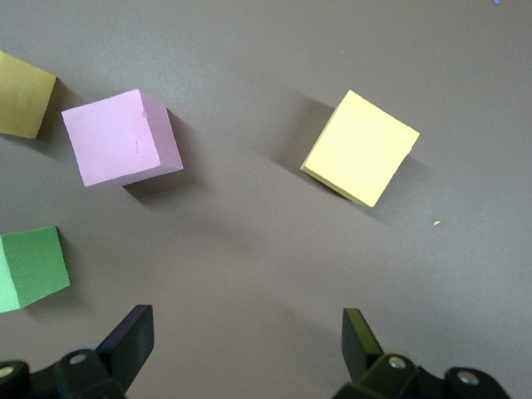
To line up on the pink block at (120, 135), the camera view shows the gripper should go up.
From the end effector fingertips to the green block at (34, 272) it is 22.0 centimeters.
The approach depth from the fingertips to the yellow block at (362, 145) is about 7.6 centimeters.
From the hand's current position, the yellow block at (362, 145) is to the right.
